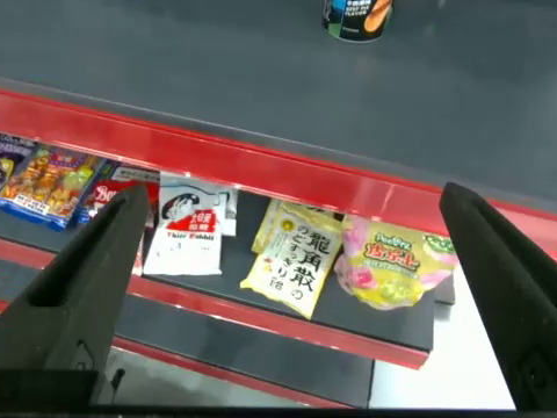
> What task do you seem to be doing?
I seem to be reaching toward a store-style shelf to pick up or arrange packaged goods.
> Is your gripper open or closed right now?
It is open.
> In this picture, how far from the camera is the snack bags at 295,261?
In this image, the depth of the snack bags at 295,261 is roughly 679 millimetres.
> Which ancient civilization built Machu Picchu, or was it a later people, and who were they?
Machu Picchu was built by the Inca in the 15th century.
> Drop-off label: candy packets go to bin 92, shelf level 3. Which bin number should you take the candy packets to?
The candy packets should go to bin 92.
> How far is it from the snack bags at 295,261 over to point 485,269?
The straight-line distance between the snack bags at 295,261 and point 485,269 is 585 millimetres.
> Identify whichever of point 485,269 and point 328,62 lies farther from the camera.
Of point 485,269 and point 328,62, the camera is farther from point 328,62.
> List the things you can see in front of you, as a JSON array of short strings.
["dark shelves with red edges", "white packet with a rabbit picture", "pale yellow packet with large black characters", "yellow and pink packet", "blue snack packet", "red packet", "dark can", "black gripper fingers"]
